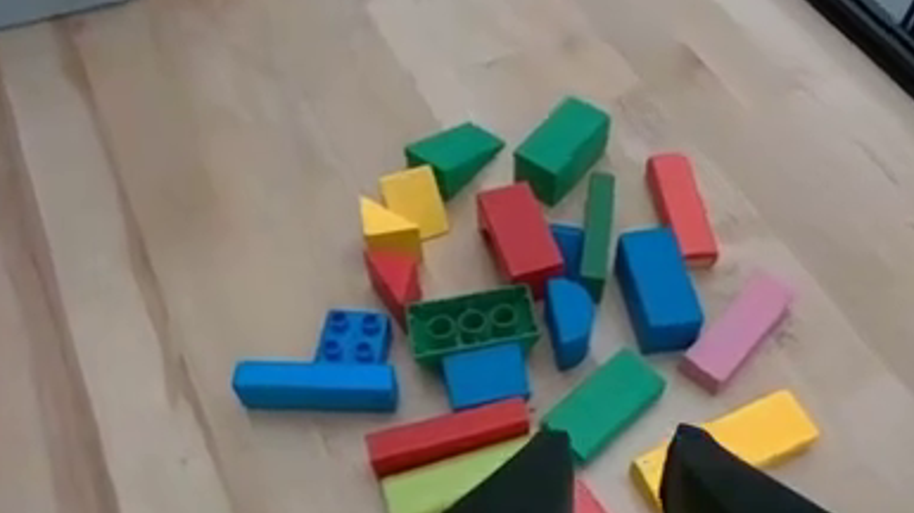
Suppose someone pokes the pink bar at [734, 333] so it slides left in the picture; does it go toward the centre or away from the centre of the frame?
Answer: Toward the centre
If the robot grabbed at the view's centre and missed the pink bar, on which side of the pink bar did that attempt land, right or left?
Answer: Left
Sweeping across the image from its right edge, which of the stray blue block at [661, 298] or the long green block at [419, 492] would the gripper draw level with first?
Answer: The stray blue block
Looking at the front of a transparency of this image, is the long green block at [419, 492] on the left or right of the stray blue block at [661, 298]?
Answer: Left
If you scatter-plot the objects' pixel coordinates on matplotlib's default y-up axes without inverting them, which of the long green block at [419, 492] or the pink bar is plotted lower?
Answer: The pink bar
